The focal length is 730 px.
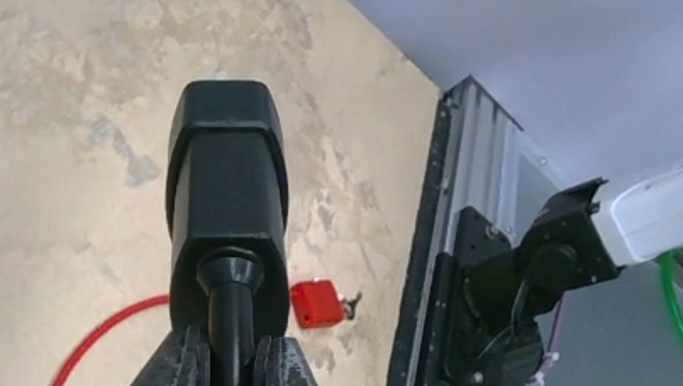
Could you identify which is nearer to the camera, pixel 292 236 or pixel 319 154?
pixel 292 236

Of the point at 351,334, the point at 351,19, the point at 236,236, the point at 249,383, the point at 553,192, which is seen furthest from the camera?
the point at 553,192

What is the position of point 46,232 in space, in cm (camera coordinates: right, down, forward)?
(-17.5, 2.4, 41.9)

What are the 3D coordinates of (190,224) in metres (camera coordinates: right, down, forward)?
(-0.029, 0.006, 0.140)

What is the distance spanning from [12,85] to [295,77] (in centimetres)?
26.8

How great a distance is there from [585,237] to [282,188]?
1.557 feet

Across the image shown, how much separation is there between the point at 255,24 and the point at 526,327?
36.5cm

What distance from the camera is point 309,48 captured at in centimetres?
69.1

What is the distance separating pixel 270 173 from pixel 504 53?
72.9 centimetres

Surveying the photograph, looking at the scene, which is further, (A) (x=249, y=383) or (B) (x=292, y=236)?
(B) (x=292, y=236)

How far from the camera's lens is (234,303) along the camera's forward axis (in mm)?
133

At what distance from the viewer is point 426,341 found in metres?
0.62

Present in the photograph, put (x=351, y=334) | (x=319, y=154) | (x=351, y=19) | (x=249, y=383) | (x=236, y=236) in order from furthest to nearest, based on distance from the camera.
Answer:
(x=351, y=19) > (x=319, y=154) > (x=351, y=334) > (x=236, y=236) > (x=249, y=383)

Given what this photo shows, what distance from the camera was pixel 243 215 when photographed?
14.2cm

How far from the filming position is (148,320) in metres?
0.44

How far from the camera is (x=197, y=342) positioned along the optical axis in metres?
0.13

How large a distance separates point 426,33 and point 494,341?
36.4cm

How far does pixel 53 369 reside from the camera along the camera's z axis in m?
0.39

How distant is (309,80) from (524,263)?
0.810 ft

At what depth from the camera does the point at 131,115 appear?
0.51m

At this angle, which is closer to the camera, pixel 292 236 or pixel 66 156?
pixel 66 156

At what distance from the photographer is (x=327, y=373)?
53.0 centimetres

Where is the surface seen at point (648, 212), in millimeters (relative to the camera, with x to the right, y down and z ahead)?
(225, 15, 562)
